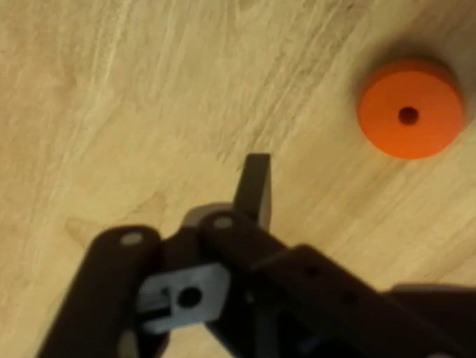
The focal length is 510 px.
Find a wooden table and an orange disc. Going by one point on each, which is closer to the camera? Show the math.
Wooden table: at (72, 68), depth ≈ 20.7 cm
Orange disc: at (410, 139), depth ≈ 18.1 cm
Compare the depths: 18.1 < 20.7
Closer to the camera: orange disc
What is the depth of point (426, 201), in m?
0.21
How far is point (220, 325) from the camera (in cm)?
11.4
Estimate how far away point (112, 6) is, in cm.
18.9
